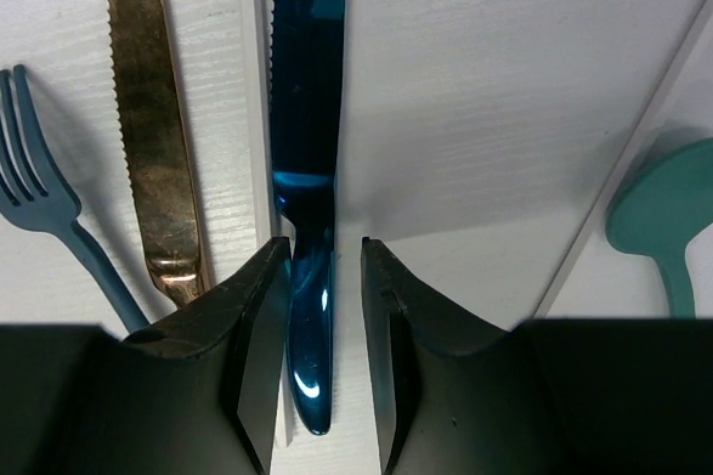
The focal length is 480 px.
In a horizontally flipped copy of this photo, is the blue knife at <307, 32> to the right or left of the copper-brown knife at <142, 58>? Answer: Left
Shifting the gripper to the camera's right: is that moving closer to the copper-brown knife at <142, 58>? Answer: No
